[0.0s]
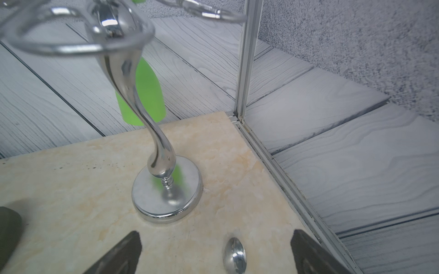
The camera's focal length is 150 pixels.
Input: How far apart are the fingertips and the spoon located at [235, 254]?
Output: 19.3 cm
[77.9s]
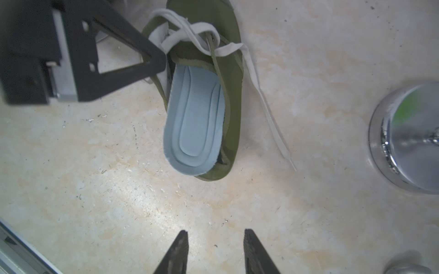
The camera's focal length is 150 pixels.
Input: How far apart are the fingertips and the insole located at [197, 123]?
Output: 10.3 cm
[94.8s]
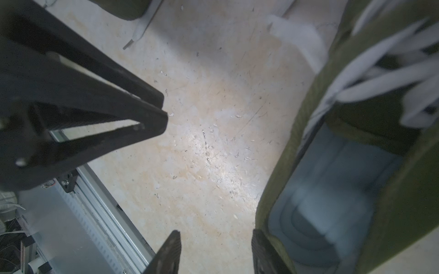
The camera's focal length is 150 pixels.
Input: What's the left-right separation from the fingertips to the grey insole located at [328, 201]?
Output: Right by 9.3 cm
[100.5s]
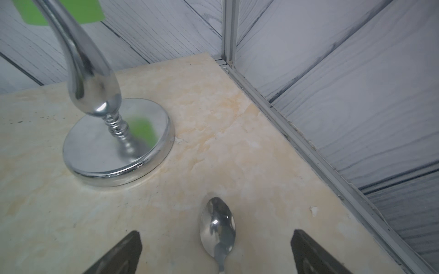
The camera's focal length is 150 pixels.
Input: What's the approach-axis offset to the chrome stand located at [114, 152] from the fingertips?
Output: 10.6 cm
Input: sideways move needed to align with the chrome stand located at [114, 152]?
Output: Left by 13.2 cm
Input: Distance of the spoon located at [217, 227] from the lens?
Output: 14.9 cm
